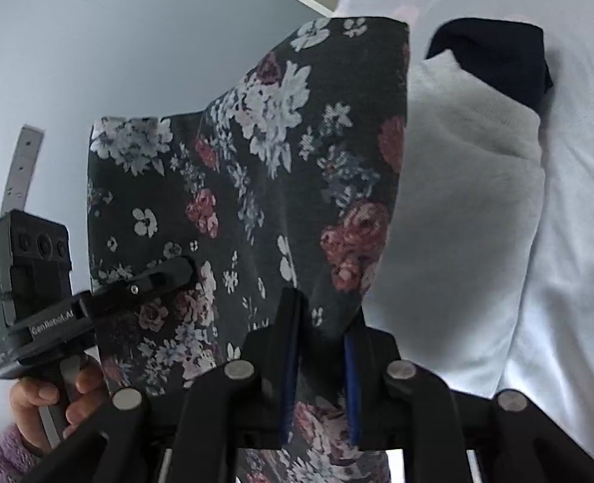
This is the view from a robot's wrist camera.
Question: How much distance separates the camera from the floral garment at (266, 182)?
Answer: 13.9cm from the camera.

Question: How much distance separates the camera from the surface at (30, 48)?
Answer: 82.2cm from the camera.

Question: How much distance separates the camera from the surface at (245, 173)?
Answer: 15.9cm from the camera.

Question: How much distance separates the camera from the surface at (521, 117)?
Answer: 20.0cm from the camera.

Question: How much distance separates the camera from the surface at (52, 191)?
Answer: 101.1cm from the camera.

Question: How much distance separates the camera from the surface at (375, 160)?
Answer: 10.5cm from the camera.

